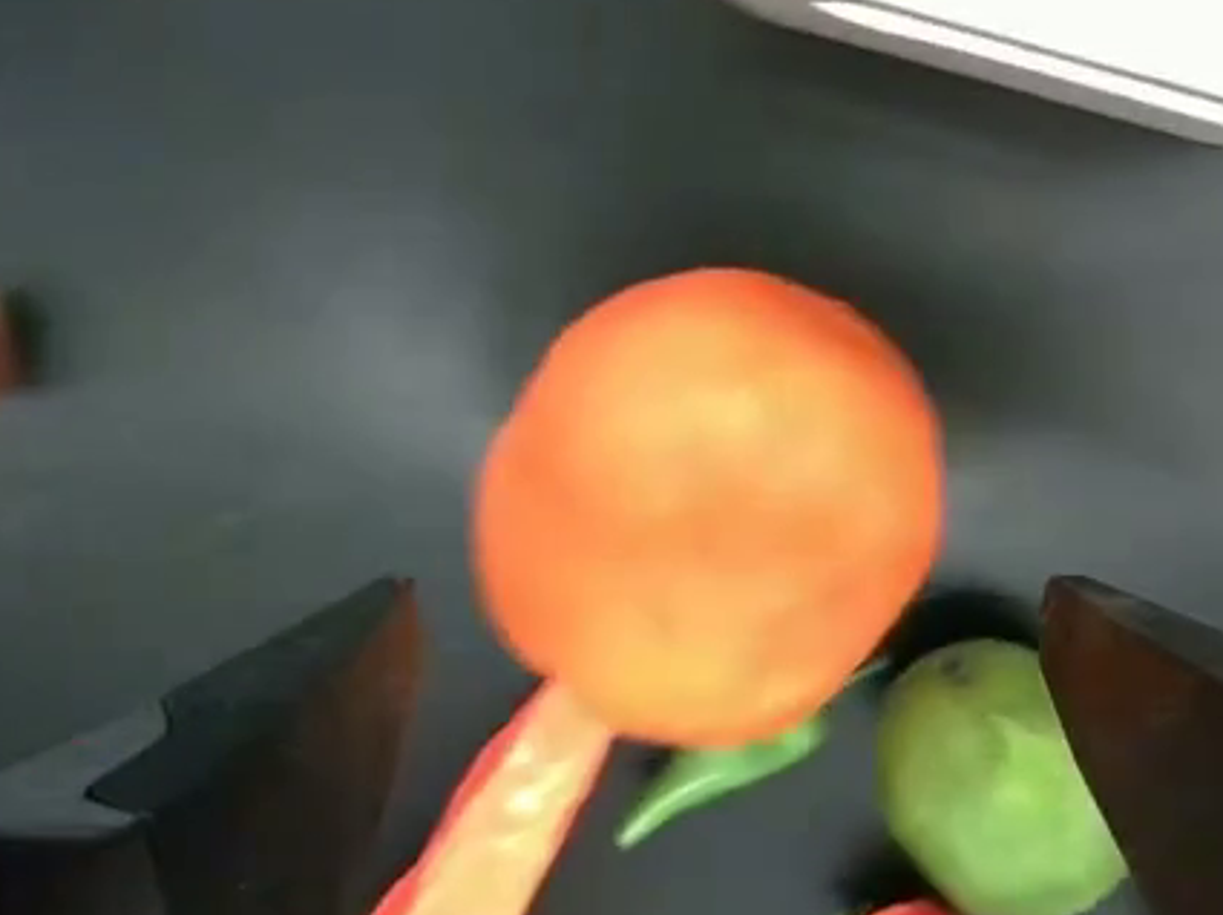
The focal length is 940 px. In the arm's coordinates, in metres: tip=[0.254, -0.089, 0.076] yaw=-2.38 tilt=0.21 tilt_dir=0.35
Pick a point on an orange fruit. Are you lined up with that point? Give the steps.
Orange fruit: at (712, 490)
Where the gripper would land: (771, 572)
Offset right in the picture ≈ -0.008 m
Offset up in the picture ≈ 0.010 m
Picture right, in the arm's axes = (cos(yaw), sin(yaw)) = (cos(-2.38), sin(-2.38)) = (-0.724, -0.690)
Picture up, in the arm's axes = (-sin(yaw), cos(yaw)) = (0.690, -0.724)
Move = offset right · picture right + offset up · picture up = -0.008 · (-0.724, -0.690) + 0.010 · (0.690, -0.724) = (0.013, -0.002) m
Goal = tip + move = (0.254, -0.089) + (0.013, -0.002) = (0.267, -0.091) m
Length of the move = √(0.013² + (-0.002)²) = 0.013 m
Lined up (within 0.02 m)? 0.013 < 0.02, so yes
